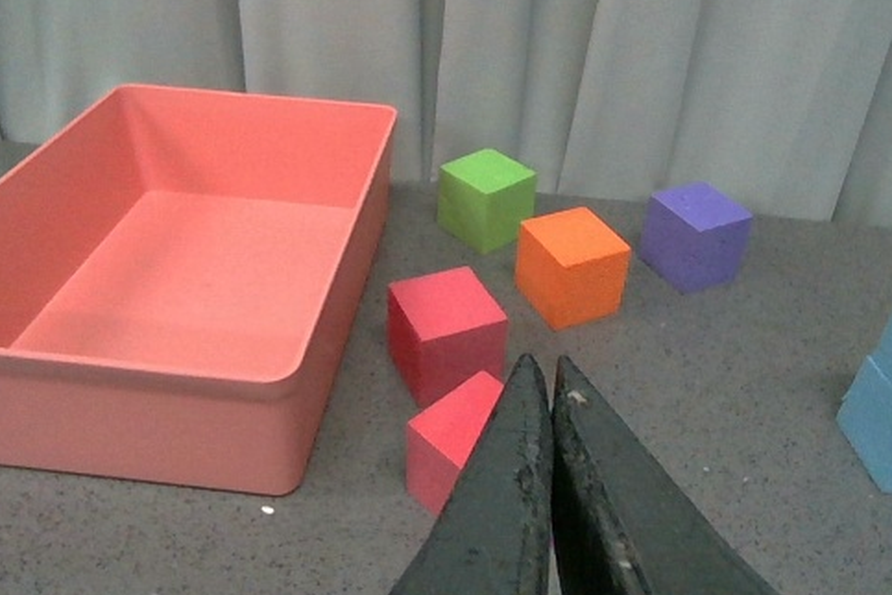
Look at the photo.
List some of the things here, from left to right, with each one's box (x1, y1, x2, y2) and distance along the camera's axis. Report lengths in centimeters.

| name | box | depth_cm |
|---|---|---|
| red cube | [388, 266, 508, 408] | 45.4 |
| red cube | [406, 371, 502, 516] | 38.0 |
| green cube | [438, 150, 537, 253] | 60.2 |
| orange cube | [515, 207, 632, 329] | 52.3 |
| purple cube | [639, 183, 752, 294] | 57.7 |

